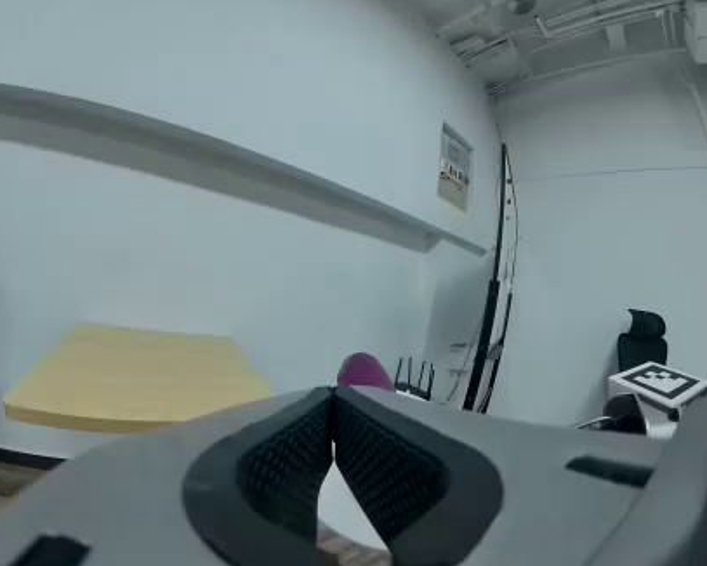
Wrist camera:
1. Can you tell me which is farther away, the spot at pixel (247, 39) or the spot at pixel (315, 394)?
the spot at pixel (247, 39)
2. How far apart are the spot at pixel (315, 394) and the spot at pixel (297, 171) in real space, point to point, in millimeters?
1146 mm
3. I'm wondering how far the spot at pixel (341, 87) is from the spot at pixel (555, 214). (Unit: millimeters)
2081 mm
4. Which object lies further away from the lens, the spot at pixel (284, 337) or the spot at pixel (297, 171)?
the spot at pixel (284, 337)
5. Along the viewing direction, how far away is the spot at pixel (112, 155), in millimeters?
689 mm
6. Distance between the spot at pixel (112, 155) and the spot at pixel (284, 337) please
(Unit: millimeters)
1109 mm
